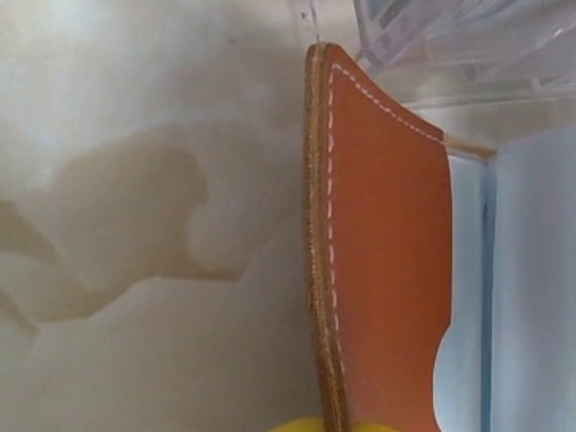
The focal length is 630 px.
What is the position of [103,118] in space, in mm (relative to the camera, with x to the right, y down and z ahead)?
(-30, -16, 106)

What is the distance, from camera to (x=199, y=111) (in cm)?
11.4

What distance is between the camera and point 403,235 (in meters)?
0.105

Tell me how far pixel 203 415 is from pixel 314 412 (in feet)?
0.074

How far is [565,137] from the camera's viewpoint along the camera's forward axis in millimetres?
116

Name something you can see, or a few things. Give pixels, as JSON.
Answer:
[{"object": "clear rack", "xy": [472, 16]}]

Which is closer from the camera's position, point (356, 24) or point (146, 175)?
point (146, 175)

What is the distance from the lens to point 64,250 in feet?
0.332

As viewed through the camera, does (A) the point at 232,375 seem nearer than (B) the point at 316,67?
No

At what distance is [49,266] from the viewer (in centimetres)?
10.0

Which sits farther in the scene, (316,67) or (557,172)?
(557,172)

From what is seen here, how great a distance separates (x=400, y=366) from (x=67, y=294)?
56 mm

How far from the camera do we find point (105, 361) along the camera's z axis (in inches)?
4.03

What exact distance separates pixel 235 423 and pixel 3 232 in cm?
5.0

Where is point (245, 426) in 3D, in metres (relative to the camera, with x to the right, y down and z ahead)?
(-0.008, 0.038, 0.112)

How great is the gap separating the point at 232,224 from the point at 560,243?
62 mm

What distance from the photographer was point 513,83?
0.505 ft

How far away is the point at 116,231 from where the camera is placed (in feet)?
0.346
